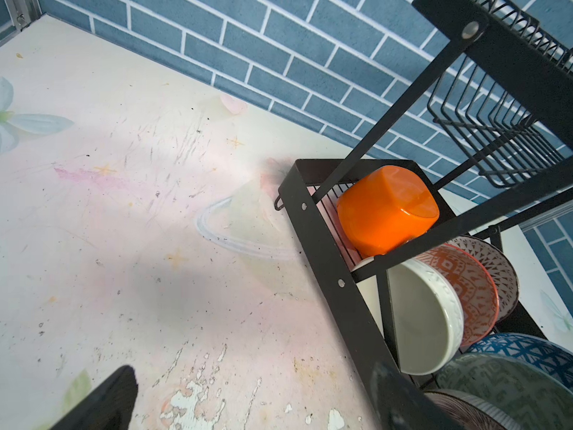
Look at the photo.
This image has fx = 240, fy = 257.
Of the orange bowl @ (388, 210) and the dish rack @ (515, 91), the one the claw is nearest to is the dish rack.
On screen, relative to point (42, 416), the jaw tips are higher.
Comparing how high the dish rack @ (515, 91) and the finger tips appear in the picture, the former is higher.
